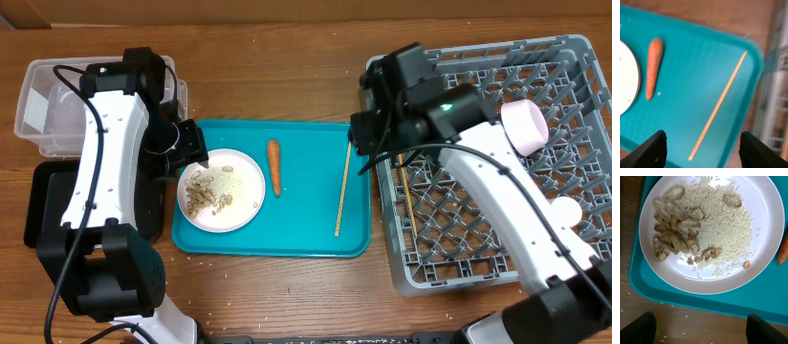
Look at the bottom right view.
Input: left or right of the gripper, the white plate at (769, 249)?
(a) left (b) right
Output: b
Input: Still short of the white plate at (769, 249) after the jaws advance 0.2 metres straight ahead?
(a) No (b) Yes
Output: a
